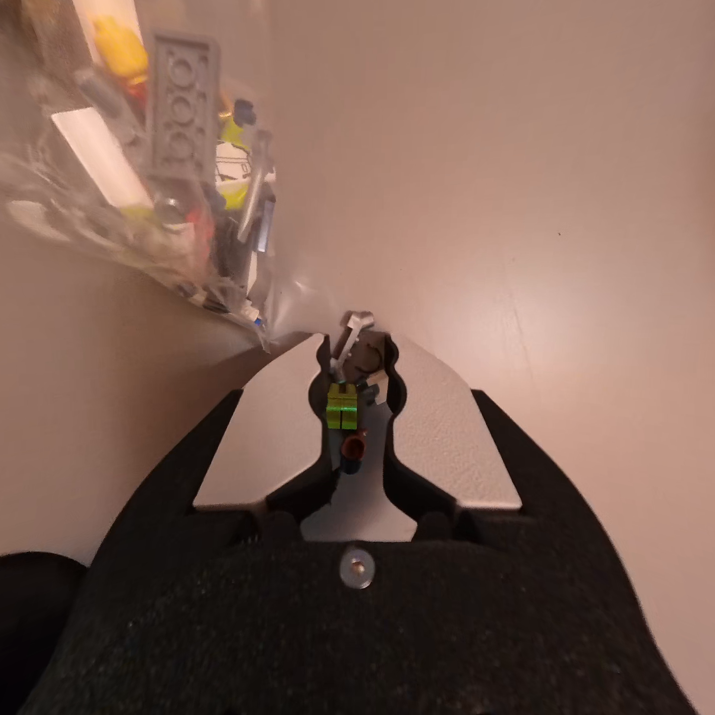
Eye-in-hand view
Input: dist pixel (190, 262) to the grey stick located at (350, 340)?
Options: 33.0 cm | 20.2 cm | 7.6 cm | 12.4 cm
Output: 7.6 cm
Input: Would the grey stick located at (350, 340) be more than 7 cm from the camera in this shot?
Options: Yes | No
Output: Yes
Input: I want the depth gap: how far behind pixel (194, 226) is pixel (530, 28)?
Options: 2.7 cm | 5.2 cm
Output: 5.2 cm
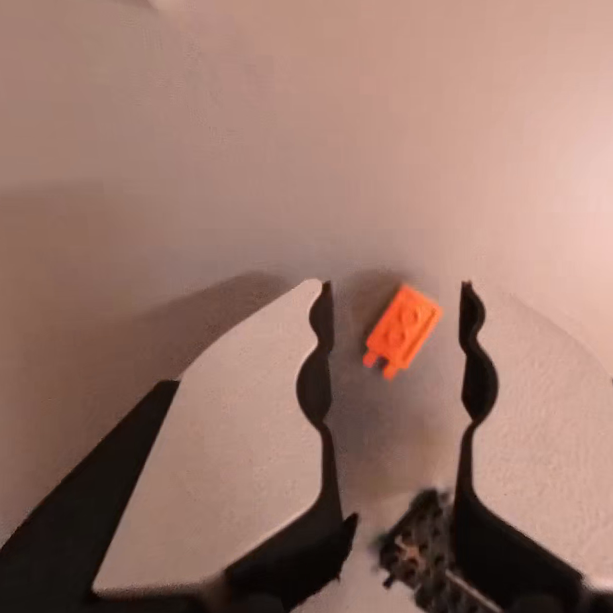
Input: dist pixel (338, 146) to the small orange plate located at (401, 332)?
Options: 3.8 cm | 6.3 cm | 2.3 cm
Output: 6.3 cm
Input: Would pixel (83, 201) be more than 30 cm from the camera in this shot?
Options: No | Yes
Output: No
